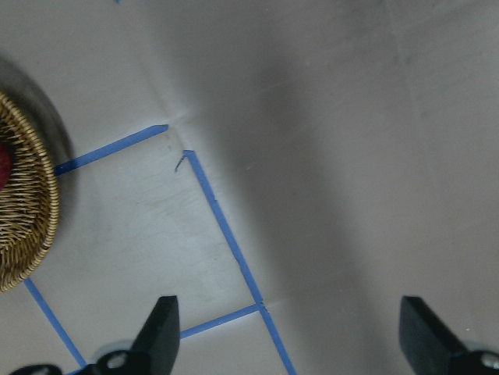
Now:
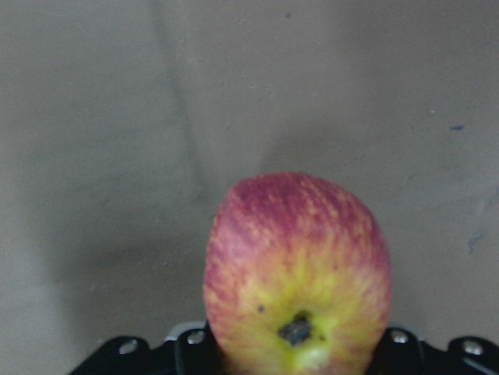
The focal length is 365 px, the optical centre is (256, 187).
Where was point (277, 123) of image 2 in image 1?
out of view
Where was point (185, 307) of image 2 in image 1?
[377, 42]
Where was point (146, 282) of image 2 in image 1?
[358, 29]
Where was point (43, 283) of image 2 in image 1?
[307, 36]
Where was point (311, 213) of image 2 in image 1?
out of view
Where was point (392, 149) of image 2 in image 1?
out of view
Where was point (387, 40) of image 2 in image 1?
out of view
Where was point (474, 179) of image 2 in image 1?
out of view
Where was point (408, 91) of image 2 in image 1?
out of view
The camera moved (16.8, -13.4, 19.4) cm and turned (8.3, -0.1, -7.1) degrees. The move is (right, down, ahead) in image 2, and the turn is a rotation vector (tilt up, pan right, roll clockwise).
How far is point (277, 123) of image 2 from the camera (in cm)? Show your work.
In image 1: out of view, so can't triangulate
Depth by eye: about 16.4 cm
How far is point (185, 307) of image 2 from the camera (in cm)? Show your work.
In image 1: (377, 42)
Lens distortion: small
With the camera's turn undone = (377, 42) rotated by (-8.3, 0.1, 7.1) degrees = (386, 115)
Parallax in x = 386 - 185 = 201 px
Pixels from centre = 386 - 256 = 130 px
Depth = (focal length * move right - pixels from centre * move ahead) / parallax = (365 * 16.8 - 130 * 19.4) / 201 = (6132 - 2522) / 201 = 3610 / 201 = 18.0 cm
